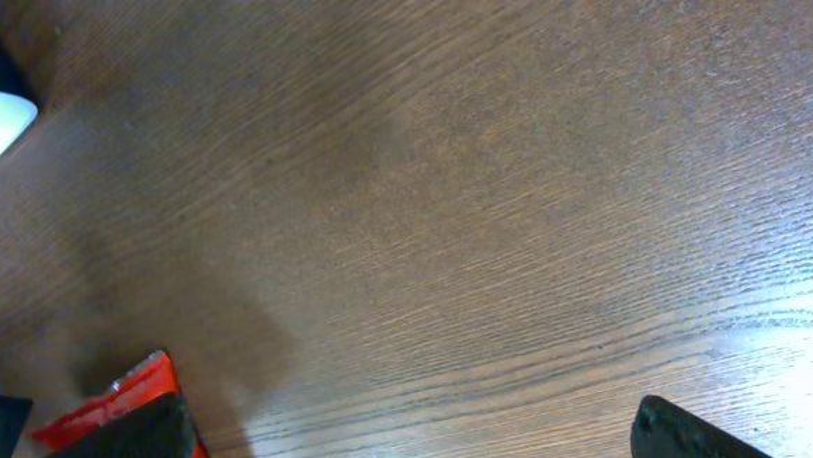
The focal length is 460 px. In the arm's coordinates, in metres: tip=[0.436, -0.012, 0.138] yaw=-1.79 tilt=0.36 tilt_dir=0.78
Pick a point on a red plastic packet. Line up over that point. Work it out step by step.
Red plastic packet: at (150, 381)
Going straight down, the gripper lands at: (498, 256)
Offset right in the image: about -0.236 m
Offset up in the image: about -0.109 m
Image right, in the arm's axes = (cos(yaw), sin(yaw)) = (cos(-1.79), sin(-1.79)) = (-0.217, -0.976)
Image up, in the arm's axes = (-sin(yaw), cos(yaw)) = (0.976, -0.217)
Move = offset right * image right + offset up * image up = -0.236 * (-0.217, -0.976) + (-0.109) * (0.976, -0.217) = (-0.055, 0.254) m
Target = tip + move = (0.436, -0.012) + (-0.055, 0.254) = (0.381, 0.242) m
Distance to move = sqrt((-0.055)^2 + 0.254^2) = 0.260 m
Lined up already (within 0.02 m)? 0.260 >= 0.02, so no
